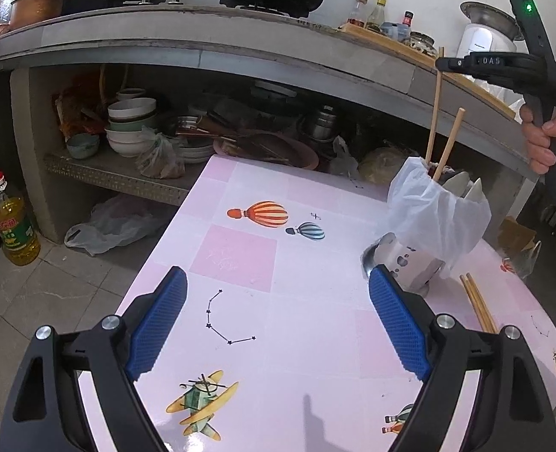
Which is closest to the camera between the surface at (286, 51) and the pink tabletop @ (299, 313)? Out of the surface at (286, 51) and the pink tabletop @ (299, 313), closest to the camera is the pink tabletop @ (299, 313).
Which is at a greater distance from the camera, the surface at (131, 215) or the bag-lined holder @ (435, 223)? Between the surface at (131, 215) and the bag-lined holder @ (435, 223), the one lying at greater depth is the surface at (131, 215).
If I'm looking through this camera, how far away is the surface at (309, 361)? The camera is separated from the surface at (309, 361) by 23.7 cm.
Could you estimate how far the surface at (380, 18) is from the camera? The distance from the camera to the surface at (380, 18) is 63.4 cm.
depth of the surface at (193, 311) Looking through the camera, the surface at (193, 311) is about 25.3 cm away.
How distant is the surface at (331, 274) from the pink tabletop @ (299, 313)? The distance from the pink tabletop @ (299, 313) to the surface at (331, 274) is 8.4 cm.
